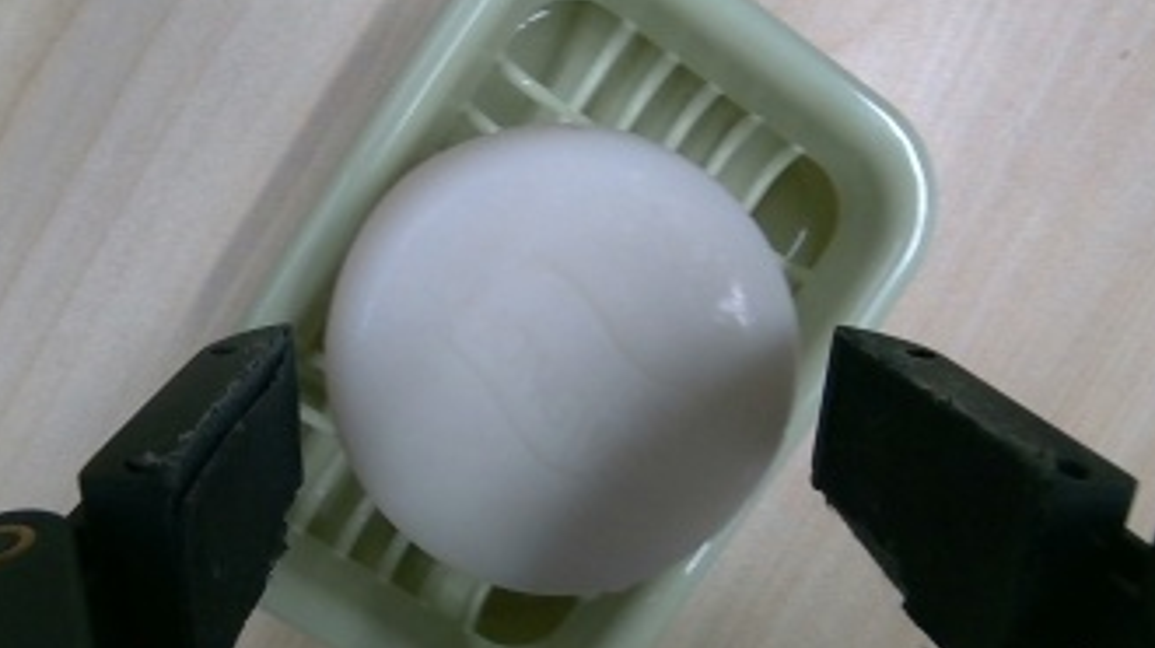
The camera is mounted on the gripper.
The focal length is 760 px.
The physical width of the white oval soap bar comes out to 6.1 cm.
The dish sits 12.5 cm from the camera.
